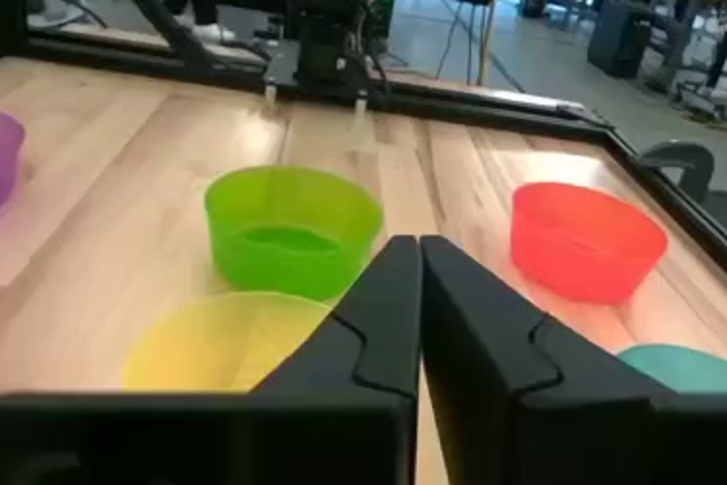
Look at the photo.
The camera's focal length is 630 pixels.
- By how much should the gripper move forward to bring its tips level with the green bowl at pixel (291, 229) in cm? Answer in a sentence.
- Measured along the approach axis, the fingertips are short of the green bowl at pixel (291, 229) by 32.9 cm.
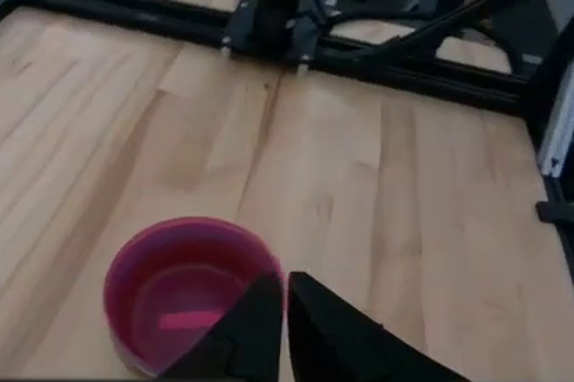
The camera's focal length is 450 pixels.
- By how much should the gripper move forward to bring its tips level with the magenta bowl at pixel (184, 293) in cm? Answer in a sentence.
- Measured along the approach axis, the fingertips are short of the magenta bowl by 19.9 cm.
